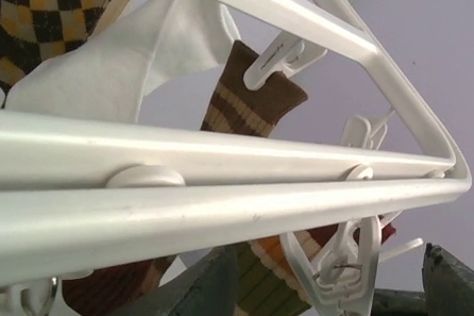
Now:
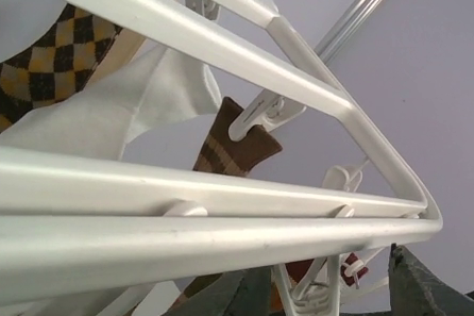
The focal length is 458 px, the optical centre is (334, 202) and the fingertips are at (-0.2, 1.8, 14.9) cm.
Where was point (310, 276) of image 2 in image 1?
[334, 254]
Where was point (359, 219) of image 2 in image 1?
[375, 181]
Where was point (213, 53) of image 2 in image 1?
out of view
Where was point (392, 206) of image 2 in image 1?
[414, 165]
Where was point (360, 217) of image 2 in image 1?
[376, 179]
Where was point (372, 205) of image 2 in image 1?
[391, 164]
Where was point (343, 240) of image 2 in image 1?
[355, 207]
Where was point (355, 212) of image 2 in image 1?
[371, 172]
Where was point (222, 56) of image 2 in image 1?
out of view
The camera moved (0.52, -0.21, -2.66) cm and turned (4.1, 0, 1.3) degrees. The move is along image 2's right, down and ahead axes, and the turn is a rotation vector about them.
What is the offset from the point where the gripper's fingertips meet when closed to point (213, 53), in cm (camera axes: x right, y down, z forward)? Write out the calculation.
In image 1: out of view, so can't triangulate
Estimated depth ≈ 16.2 cm
Right of the camera = (x − centre x) × depth ÷ focal length = (213 − 334) × 16.2 ÷ 458 = -4.3 cm
Down from the camera = (y − centre y) × depth ÷ focal length = (53 − 202) × 16.2 ÷ 458 = -5.3 cm
From the fingertips = (right, down, depth) − fingertips = (-4.3, -5.3, 16.2) − (-0.2, 1.8, 14.9) = (-4.1, -7.1, 1.3) cm
Between the fingers? no
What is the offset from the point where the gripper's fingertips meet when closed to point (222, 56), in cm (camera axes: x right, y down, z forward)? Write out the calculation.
In image 1: out of view, so can't triangulate
Estimated depth ≈ 16.5 cm
Right of the camera = (x − centre x) × depth ÷ focal length = (222 − 334) × 16.5 ÷ 458 = -4.0 cm
Down from the camera = (y − centre y) × depth ÷ focal length = (56 − 202) × 16.5 ÷ 458 = -5.3 cm
From the fingertips = (right, down, depth) − fingertips = (-4.0, -5.3, 16.5) − (-0.2, 1.8, 14.9) = (-3.8, -7.1, 1.6) cm
Between the fingers? no
